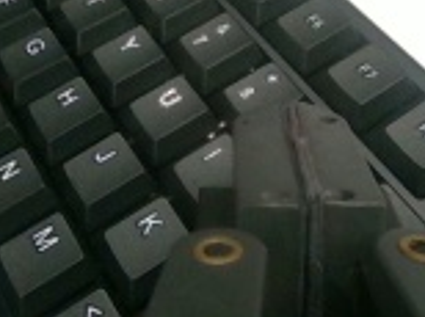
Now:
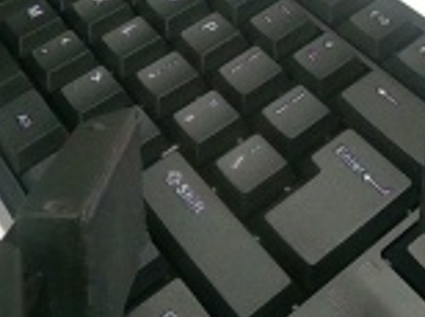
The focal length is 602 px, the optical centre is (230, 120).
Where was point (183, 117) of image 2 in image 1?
out of view
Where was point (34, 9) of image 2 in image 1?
[45, 234]
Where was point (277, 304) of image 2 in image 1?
out of view
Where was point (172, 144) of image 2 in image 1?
out of view
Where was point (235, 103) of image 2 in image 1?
out of view
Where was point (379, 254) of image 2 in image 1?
out of view
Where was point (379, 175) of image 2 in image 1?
out of view
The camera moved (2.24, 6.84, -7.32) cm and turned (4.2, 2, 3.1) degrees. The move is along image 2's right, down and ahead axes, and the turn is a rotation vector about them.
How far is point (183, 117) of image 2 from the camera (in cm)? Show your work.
Match in image 1: out of view, so can't triangulate
Estimated depth ≈ 15.9 cm
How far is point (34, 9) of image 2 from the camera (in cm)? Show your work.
Match in image 1: (45, 234)
Lens distortion: small
With the camera's turn undone = (45, 234) rotated by (-4.2, -2, -3.1) degrees = (26, 293)
Disparity in y = 293 - 9 = 284 px
Pixels from centre = 293 - 120 = 173 px
Depth = (focal length * move down - pixels from centre * move ahead) / disparity = (602 * 6.84 - 173 * (-7.32)) / 284 = (4117.68 - (-1266.36)) / 284 = 5384.04 / 284 = 19.0 cm
